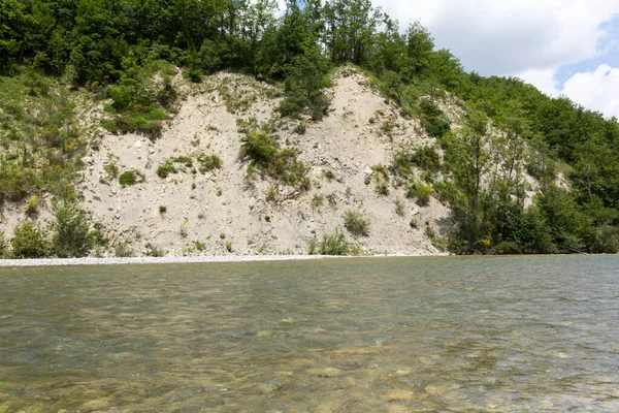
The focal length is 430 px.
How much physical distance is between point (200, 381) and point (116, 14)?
5130cm

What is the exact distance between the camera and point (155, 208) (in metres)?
32.2

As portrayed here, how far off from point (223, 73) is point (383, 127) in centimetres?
1829

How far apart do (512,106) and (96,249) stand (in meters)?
35.7

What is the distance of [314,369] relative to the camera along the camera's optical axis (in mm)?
5281

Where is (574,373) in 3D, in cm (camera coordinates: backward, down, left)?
(-503, 194, -308)

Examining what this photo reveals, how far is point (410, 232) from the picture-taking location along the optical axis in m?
34.6

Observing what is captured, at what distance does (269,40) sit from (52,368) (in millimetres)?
46587

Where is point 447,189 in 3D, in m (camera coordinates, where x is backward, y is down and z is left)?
(-38.25, -1.51, -12.20)

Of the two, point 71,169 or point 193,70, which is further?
point 193,70

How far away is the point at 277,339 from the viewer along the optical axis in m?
6.73

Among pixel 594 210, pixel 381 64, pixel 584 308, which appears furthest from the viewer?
pixel 381 64

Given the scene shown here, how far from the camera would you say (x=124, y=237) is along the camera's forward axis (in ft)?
97.5

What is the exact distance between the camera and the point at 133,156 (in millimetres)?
35500

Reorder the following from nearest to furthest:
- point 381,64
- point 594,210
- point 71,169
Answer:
1. point 71,169
2. point 594,210
3. point 381,64

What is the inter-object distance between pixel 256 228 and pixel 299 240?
3377 mm

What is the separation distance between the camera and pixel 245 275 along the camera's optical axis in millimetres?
17047

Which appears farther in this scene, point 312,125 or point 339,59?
point 339,59

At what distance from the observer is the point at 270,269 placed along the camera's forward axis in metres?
19.4

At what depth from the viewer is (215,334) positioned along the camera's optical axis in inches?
277

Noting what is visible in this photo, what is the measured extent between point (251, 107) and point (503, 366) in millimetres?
40310

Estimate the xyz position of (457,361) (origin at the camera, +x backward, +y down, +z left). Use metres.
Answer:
(-5.52, 1.98, -1.89)
